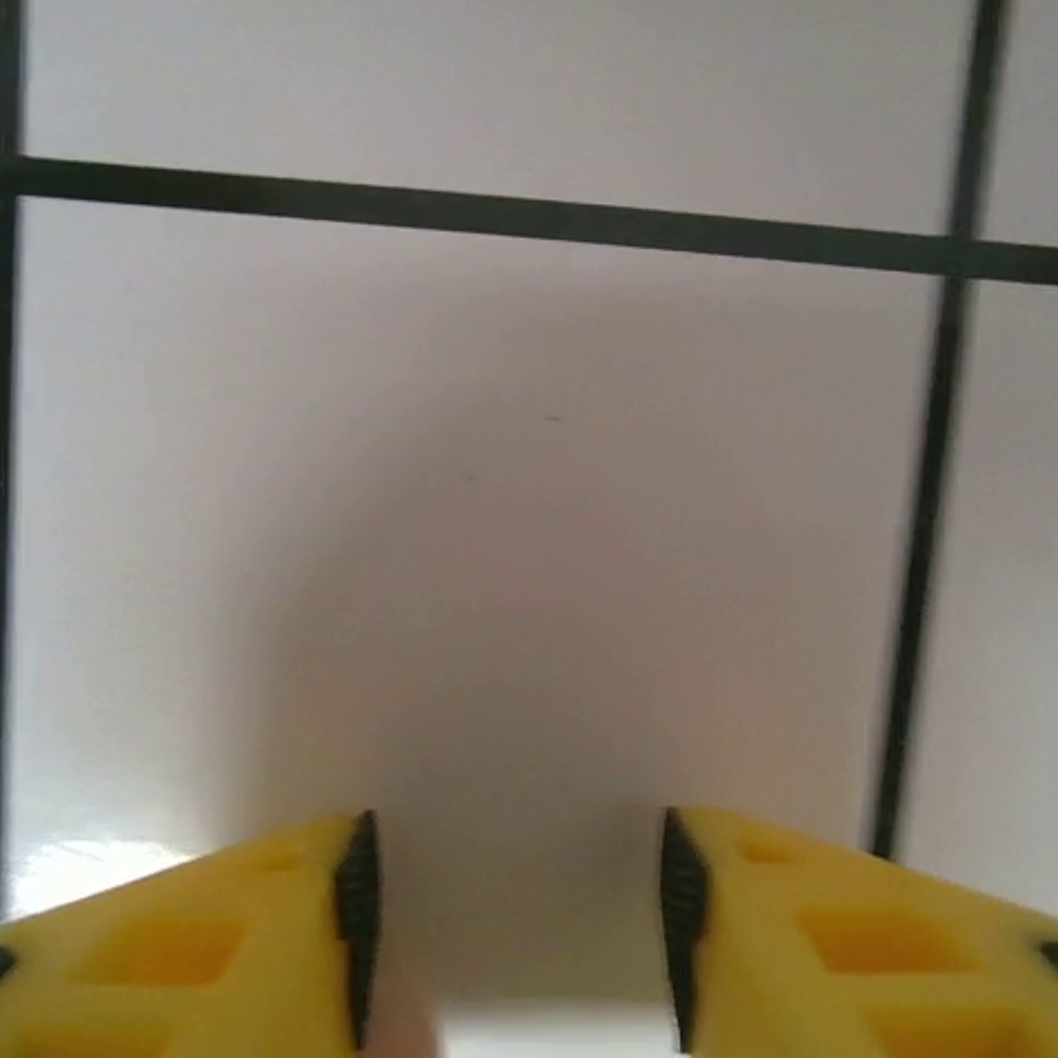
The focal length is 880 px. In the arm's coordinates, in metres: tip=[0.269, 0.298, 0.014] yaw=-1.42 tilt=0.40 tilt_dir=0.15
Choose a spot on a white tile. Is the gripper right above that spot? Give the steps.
White tile: pixel (770, 103)
Spot straight below the gripper: (518, 838)
Offset right in the picture ≈ 0.028 m
Offset up in the picture ≈ 0.079 m
Picture right, in the arm's axes = (cos(yaw), sin(yaw)) = (cos(-1.42), sin(-1.42)) = (0.150, -0.989)
Picture up, in the arm's axes = (-sin(yaw), cos(yaw)) = (0.989, 0.150)
Move = offset right * picture right + offset up * picture up = 0.028 * (0.150, -0.989) + 0.079 * (0.989, 0.150) = (0.082, -0.016) m
New position = tip + move = (0.269, 0.298) + (0.082, -0.016) = (0.351, 0.282) m
Length of the move = sqrt(0.082^2 + (-0.016)^2) = 0.084 m
Lined up (within 0.02 m)? 0.084 >= 0.02, so no
